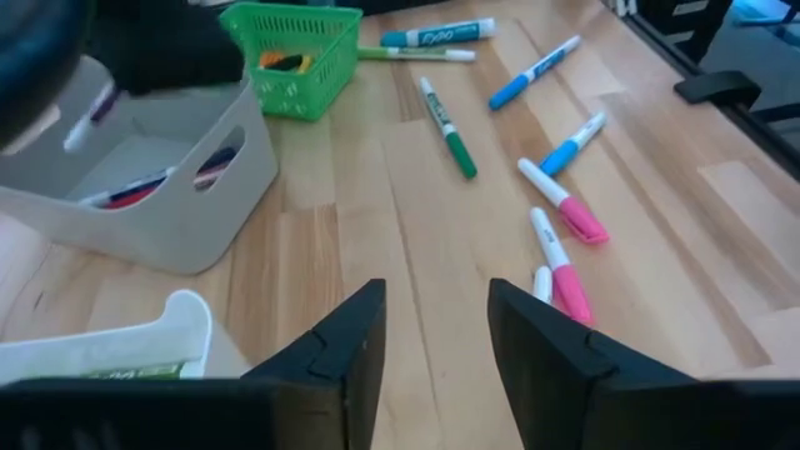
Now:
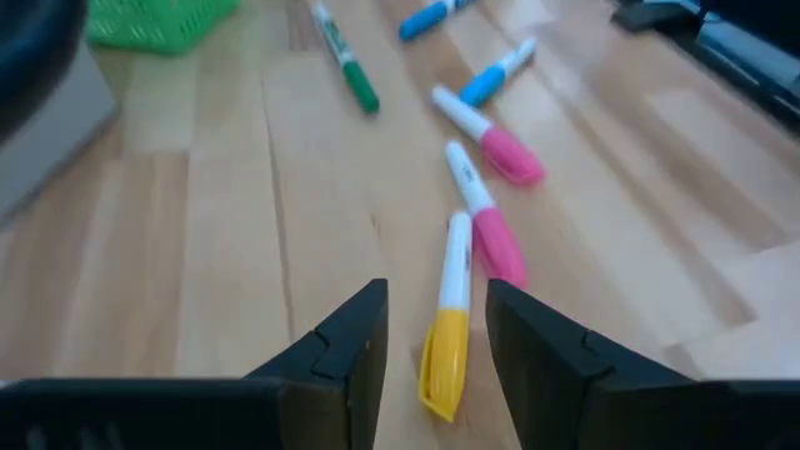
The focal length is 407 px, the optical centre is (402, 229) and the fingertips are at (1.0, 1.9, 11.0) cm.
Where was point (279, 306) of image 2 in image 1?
[417, 342]
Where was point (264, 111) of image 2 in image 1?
[387, 173]
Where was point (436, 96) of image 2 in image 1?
[522, 166]
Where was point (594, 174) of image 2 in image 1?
[650, 238]
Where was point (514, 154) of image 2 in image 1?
[585, 220]
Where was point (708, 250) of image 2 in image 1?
[739, 306]
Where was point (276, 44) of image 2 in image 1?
[389, 111]
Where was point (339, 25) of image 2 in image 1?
[440, 98]
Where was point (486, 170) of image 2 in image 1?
[563, 232]
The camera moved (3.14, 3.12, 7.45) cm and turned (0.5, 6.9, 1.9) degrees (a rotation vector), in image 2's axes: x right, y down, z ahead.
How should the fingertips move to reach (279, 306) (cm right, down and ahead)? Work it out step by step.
Same point in image 1: (417, 342)
Lens distortion: small
Without the rotation = (417, 342) rotated by (-0.5, -6.9, -1.9) degrees = (372, 346)
Shift in x = 372 − 279 = 93 px
Pixels from centre = 372 − 402 = -30 px
Depth = (focal length × move right − pixels from centre × move ahead) ÷ shift = (407 × 3.14 − (-30) × 7.45) ÷ 93 = (1277.98 − (-223.5)) ÷ 93 = 1501.48 ÷ 93 = 16.1 cm
Right of the camera = (x − centre x) × depth ÷ focal length = (279 − 402) × 16.1 ÷ 407 = -4.9 cm
Down from the camera = (y − centre y) × depth ÷ focal length = (306 − 229) × 16.1 ÷ 407 = 3.0 cm
From the fingertips = (right, down, depth) − fingertips = (-4.9, 3.0, 16.1) − (1.0, 1.9, 11.0) = (-5.9, 1.1, 5.1) cm
Between the fingers? no
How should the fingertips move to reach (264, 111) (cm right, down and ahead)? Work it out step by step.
Same point in image 1: (387, 173)
Lens distortion: small
Without the rotation = (387, 173) rotated by (-0.5, -6.9, -1.9) degrees = (336, 177)
Shift in x = 336 − 264 = 72 px
Pixels from centre = 336 − 402 = -66 px
Depth = (focal length × move right − pixels from centre × move ahead) ÷ shift = (407 × 3.14 − (-66) × 7.45) ÷ 72 = (1277.98 − (-491.7)) ÷ 72 = 1769.68 ÷ 72 = 24.6 cm
Right of the camera = (x − centre x) × depth ÷ focal length = (264 − 402) × 24.6 ÷ 407 = -8.3 cm
Down from the camera = (y − centre y) × depth ÷ focal length = (111 − 229) × 24.6 ÷ 407 = -7.1 cm
From the fingertips = (right, down, depth) − fingertips = (-8.3, -7.1, 24.6) − (1.0, 1.9, 11.0) = (-9.3, -9.0, 13.6) cm
Between the fingers? no
